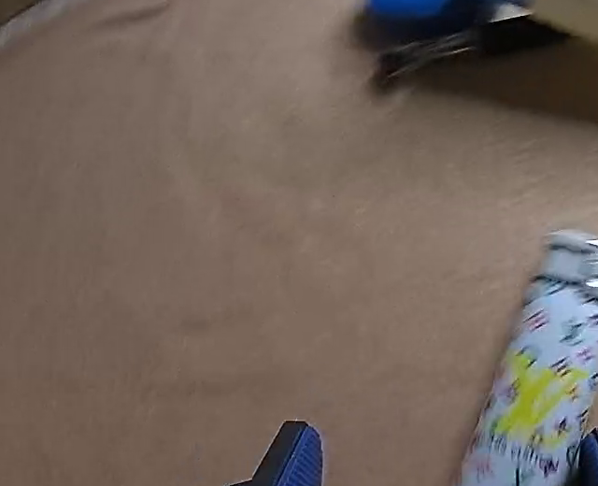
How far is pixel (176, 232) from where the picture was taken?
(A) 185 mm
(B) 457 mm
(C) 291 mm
A
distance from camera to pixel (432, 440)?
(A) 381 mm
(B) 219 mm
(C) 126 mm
C
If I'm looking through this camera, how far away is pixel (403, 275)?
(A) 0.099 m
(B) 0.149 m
B
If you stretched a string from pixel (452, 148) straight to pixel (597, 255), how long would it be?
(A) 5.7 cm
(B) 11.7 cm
A
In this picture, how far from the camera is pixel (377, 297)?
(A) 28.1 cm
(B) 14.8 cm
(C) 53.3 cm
B
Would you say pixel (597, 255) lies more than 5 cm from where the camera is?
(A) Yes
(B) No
A
